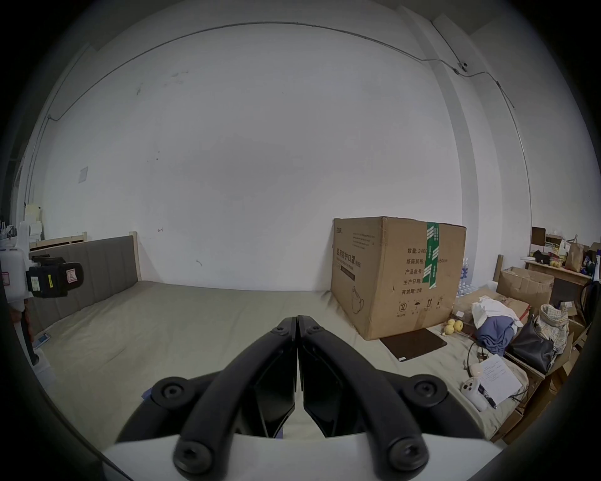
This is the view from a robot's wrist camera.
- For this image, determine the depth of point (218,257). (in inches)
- 44.1 in
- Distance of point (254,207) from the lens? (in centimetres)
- 111.6 cm
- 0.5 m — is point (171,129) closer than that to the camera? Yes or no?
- No
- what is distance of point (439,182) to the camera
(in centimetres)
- 128.0 cm
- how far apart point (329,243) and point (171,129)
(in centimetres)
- 151.2 cm
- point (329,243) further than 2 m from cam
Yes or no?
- No
